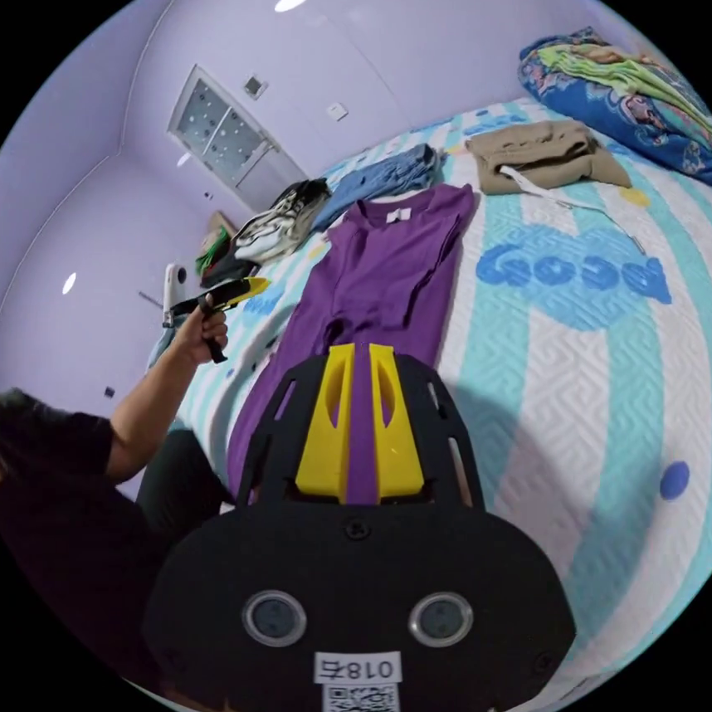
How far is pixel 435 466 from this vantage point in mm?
64

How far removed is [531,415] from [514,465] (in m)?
0.044

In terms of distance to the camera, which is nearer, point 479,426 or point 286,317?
point 479,426

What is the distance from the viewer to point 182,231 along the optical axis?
2113 mm

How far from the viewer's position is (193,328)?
328 mm

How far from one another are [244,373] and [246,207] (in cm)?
235.0

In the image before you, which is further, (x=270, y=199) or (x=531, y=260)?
(x=270, y=199)

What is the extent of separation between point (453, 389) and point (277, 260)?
79.1 cm

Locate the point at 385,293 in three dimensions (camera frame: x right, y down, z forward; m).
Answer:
(0.042, -0.089, 0.321)

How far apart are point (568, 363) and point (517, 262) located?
148 millimetres

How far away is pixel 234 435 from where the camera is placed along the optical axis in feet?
1.310

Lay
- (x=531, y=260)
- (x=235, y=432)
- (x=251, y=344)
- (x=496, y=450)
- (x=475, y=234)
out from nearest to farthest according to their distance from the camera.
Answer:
1. (x=496, y=450)
2. (x=531, y=260)
3. (x=475, y=234)
4. (x=235, y=432)
5. (x=251, y=344)

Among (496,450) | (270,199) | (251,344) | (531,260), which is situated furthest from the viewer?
(270,199)

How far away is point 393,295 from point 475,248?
0.139 metres

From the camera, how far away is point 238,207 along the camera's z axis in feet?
6.591

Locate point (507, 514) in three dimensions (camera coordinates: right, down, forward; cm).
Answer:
(11.5, 12.2, 13.1)

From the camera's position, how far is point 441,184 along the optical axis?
1.195 ft

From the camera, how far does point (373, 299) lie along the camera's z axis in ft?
1.067

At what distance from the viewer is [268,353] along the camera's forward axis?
0.481m

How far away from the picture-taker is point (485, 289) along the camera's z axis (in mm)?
243

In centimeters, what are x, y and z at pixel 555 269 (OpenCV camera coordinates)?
(23.0, -9.9, 19.7)

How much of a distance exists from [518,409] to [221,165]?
104.42 inches

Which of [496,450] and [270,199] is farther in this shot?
[270,199]
